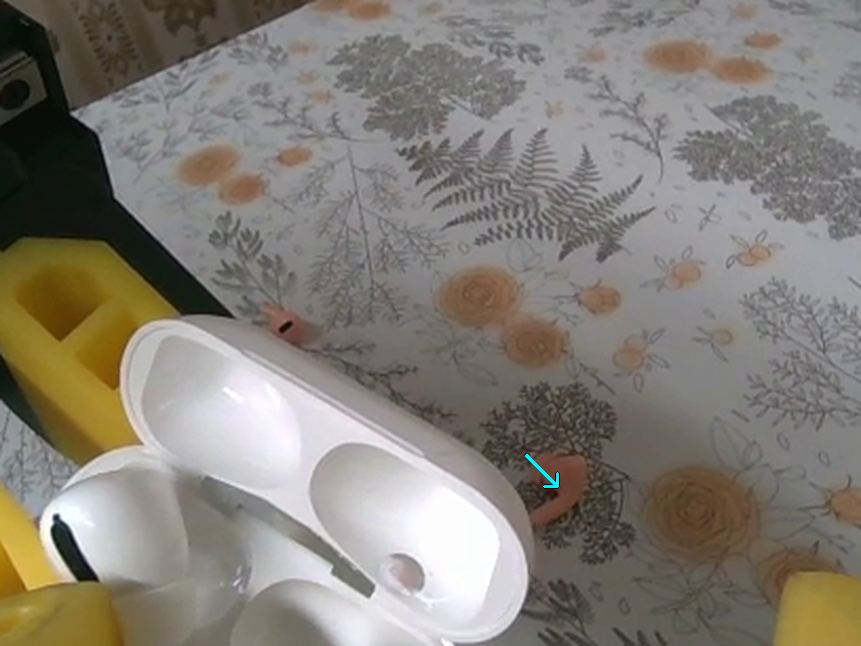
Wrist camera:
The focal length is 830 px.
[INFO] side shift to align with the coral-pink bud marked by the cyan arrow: 4.6 cm right
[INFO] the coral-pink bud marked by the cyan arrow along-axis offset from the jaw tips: 18.6 cm
